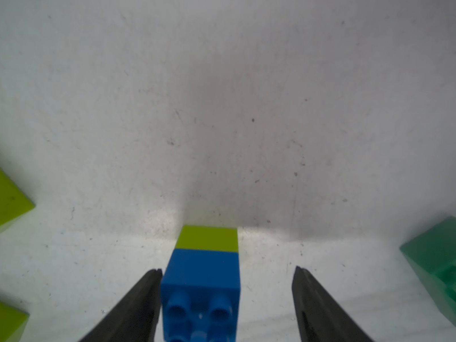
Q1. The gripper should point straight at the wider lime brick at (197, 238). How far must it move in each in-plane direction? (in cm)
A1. left 1.6 cm, then up 1.4 cm

